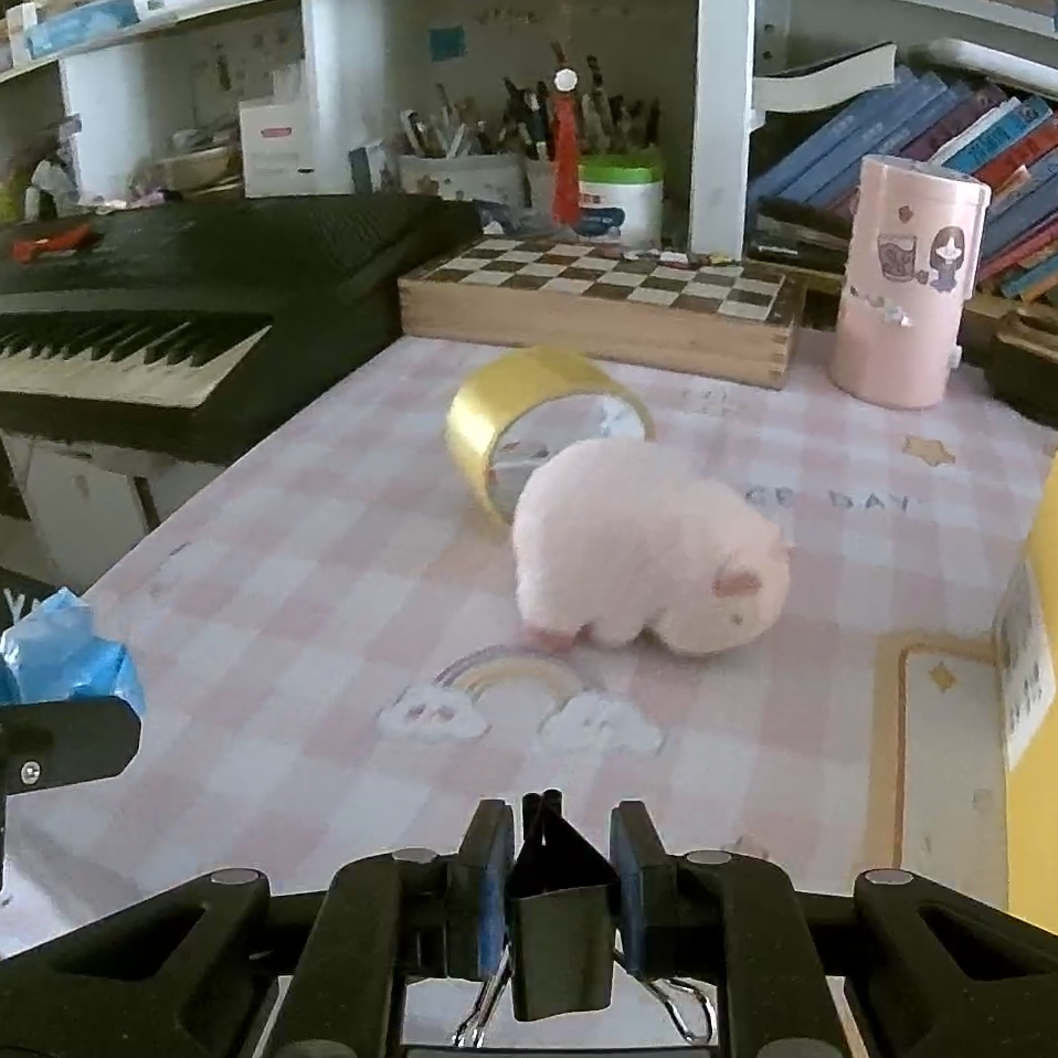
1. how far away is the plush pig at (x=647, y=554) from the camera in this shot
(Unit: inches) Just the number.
11.7
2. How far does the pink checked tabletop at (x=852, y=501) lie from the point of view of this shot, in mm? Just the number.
419
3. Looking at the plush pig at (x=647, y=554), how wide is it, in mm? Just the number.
106
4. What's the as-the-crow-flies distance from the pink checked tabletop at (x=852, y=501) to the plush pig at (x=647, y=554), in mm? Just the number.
180
